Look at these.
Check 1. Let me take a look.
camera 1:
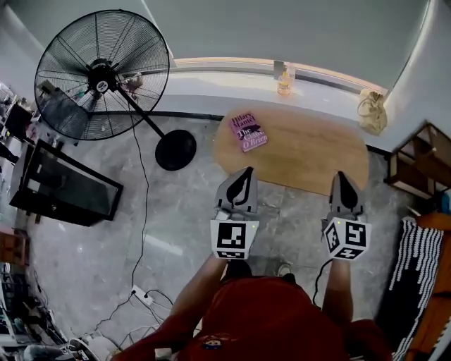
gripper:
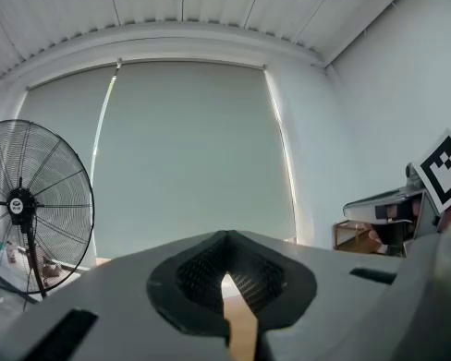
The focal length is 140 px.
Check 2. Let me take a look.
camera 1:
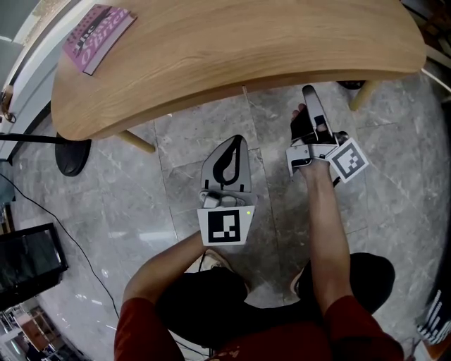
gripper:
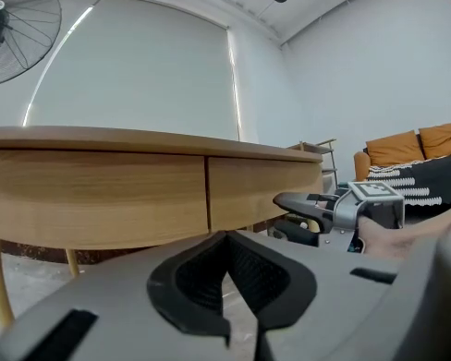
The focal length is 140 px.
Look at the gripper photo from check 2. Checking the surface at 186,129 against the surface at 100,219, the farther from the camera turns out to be the surface at 186,129.
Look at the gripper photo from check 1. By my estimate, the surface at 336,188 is 1.18 m from the camera.
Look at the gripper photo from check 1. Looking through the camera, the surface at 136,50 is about 0.93 m away.
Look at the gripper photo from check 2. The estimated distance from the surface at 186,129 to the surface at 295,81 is 1.92 m.
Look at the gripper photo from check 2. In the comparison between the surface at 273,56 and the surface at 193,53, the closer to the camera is the surface at 193,53.
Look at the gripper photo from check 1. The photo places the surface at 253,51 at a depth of 1.18 m.
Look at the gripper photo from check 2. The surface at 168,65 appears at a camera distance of 0.90 m.
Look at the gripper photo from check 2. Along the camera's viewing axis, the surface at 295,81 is 1.71 m out.
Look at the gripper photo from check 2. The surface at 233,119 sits 1.25 m from the camera.
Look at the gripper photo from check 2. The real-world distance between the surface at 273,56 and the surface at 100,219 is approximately 2.51 m.
